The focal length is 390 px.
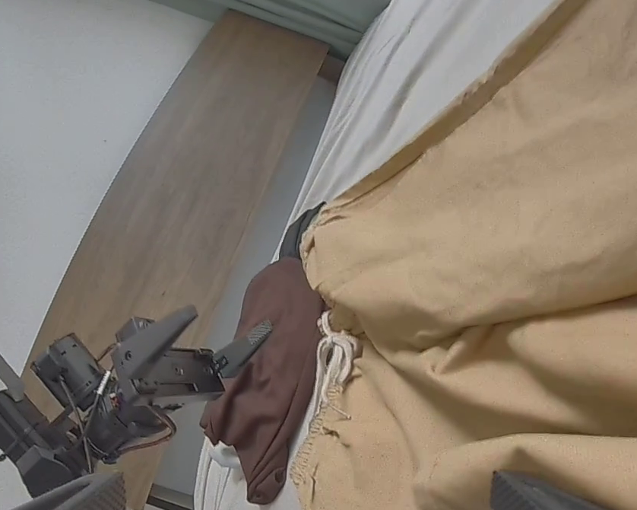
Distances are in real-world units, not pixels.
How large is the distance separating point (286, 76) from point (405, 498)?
1282mm

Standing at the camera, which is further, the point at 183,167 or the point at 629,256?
the point at 183,167

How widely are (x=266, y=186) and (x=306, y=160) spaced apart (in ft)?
0.529

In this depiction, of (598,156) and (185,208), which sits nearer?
(598,156)

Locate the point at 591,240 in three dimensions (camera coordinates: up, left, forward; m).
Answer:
(0.007, -0.104, 0.133)

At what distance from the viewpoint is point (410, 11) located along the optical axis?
75.4 cm

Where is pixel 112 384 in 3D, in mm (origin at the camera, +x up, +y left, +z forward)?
(-115, 187, 317)

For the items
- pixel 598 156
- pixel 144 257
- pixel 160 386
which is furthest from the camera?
pixel 144 257

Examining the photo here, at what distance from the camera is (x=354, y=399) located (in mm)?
310

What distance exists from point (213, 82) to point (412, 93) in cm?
85.2

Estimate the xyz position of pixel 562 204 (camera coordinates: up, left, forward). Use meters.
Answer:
(0.024, -0.110, 0.162)

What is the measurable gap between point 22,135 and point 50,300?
20.92 inches

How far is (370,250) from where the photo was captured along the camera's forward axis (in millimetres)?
291

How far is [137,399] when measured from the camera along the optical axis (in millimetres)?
270

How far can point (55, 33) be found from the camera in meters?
1.111

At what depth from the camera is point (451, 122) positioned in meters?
0.344

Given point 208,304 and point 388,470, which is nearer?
point 388,470

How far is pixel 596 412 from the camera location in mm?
114

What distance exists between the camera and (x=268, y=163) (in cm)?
113.1

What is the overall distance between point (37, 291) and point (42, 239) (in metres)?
0.145

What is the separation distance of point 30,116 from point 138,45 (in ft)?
1.428

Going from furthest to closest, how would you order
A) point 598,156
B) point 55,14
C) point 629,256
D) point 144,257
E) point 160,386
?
point 55,14
point 144,257
point 160,386
point 598,156
point 629,256

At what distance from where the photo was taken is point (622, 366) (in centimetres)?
10.5
